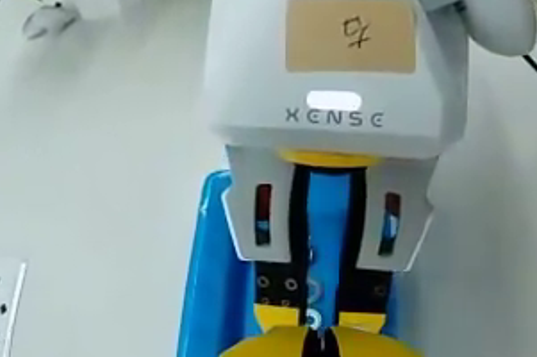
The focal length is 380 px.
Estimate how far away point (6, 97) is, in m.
0.422
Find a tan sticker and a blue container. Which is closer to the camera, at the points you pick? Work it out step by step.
Tan sticker: pixel (336, 34), depth ≈ 7.2 cm
Blue container: pixel (216, 320), depth ≈ 22.9 cm
Comparison: 7.2 < 22.9
Answer: tan sticker
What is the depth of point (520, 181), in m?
0.287
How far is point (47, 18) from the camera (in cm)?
48.5
